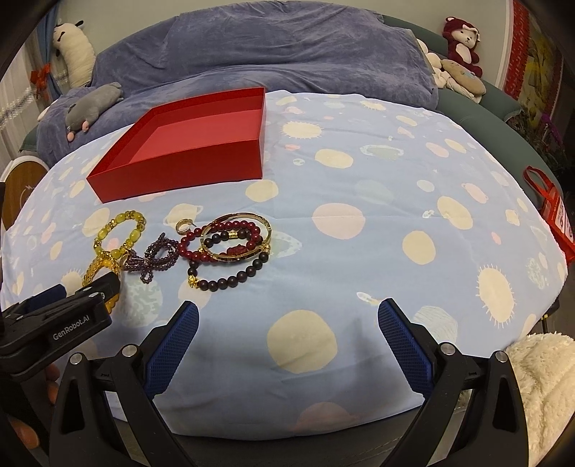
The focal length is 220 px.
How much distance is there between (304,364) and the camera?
0.419ft

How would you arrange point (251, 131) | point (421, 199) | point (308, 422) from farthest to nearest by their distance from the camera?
point (251, 131) → point (421, 199) → point (308, 422)

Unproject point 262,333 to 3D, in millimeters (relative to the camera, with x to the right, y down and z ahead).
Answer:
(-18, 62, 141)

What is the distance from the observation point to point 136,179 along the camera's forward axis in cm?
21.3

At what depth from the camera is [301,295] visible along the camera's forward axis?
15.9 centimetres

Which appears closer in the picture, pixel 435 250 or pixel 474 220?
pixel 435 250

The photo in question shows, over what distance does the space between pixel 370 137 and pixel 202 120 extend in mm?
308

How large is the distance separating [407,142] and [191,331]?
1.266 ft

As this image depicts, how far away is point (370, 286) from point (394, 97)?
3.509ft

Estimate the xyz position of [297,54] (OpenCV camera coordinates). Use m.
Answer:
(0.050, -1.038, 0.907)

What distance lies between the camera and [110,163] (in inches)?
9.43

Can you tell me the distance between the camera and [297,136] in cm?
29.9

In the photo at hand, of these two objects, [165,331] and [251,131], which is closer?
[165,331]

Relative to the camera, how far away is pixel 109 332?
0.13 metres

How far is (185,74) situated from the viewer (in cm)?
91.3

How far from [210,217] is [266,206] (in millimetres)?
56

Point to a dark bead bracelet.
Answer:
[230,282]

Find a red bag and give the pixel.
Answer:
(550,216)

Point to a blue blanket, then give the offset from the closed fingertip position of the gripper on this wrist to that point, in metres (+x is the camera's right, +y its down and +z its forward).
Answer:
(288, 50), offset (-0.005, -1.090, 0.765)

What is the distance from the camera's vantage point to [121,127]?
0.70 meters

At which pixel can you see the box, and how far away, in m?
(187, 169), 0.216 m

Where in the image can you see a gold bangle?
(234,257)
